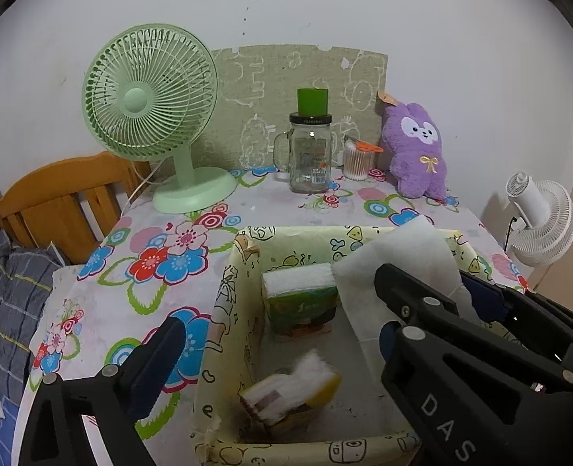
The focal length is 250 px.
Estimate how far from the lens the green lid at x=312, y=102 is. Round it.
0.36 metres.
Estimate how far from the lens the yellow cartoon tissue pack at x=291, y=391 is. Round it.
0.10 metres.
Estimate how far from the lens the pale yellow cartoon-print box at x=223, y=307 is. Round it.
0.13 metres.
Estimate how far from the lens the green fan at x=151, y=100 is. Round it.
0.25 metres.
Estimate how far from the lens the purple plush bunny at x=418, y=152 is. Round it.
0.41 metres.
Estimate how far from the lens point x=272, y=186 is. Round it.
0.47 metres.
